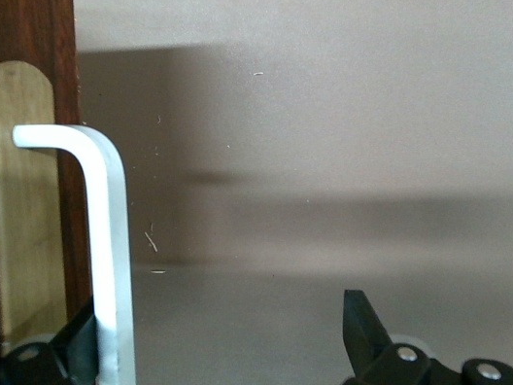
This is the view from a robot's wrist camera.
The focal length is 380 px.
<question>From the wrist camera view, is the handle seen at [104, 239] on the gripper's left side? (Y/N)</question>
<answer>Y</answer>
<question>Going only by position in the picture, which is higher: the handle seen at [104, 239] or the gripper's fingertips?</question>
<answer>the handle seen at [104, 239]</answer>
